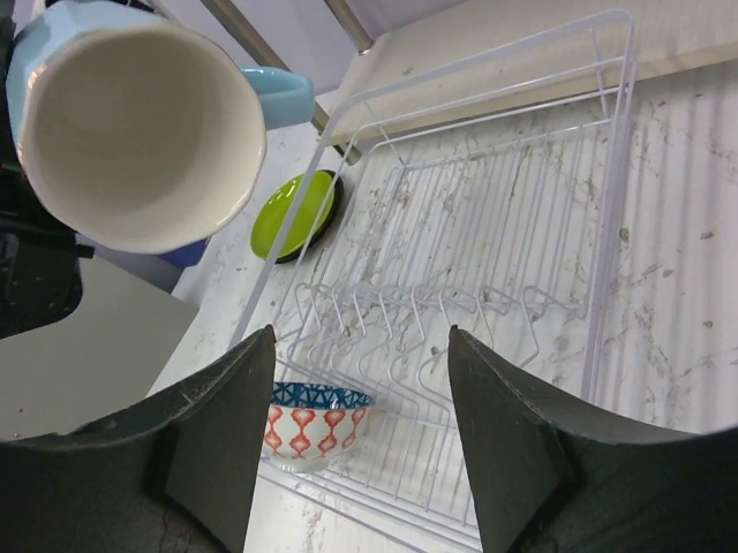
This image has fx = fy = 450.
1. The spot at x=501, y=301 is how far from the camera?
0.408 m.
2. Find the depth of the spot at x=585, y=392.
0.320 m.
3. For this image, determine the depth of the spot at x=85, y=385.
0.625 m.
4. If you stretched a string from the spot at x=585, y=392 straight to the spot at x=501, y=301, how long would it be?
0.112 m.
5. Which object, the spot at x=416, y=332 or the spot at x=394, y=38, has more distance to the camera?
The spot at x=394, y=38.
6. In this picture, how far from the camera is the spot at x=205, y=43?
0.151 m.
7. Give the depth of the spot at x=269, y=59 relative to the camera.
0.530 m.
8. What's the length of the vector from the spot at x=394, y=38 to the spot at x=269, y=59?
0.205 m.
